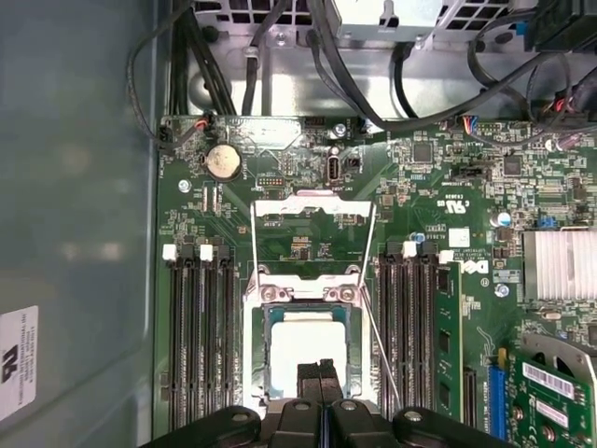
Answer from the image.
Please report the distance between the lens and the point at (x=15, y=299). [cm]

10.7

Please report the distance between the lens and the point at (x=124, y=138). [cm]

18.3

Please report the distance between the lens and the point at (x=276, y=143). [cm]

22.8

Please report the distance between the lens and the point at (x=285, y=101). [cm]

24.4

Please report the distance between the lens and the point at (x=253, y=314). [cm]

21.9

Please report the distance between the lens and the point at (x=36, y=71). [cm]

11.4

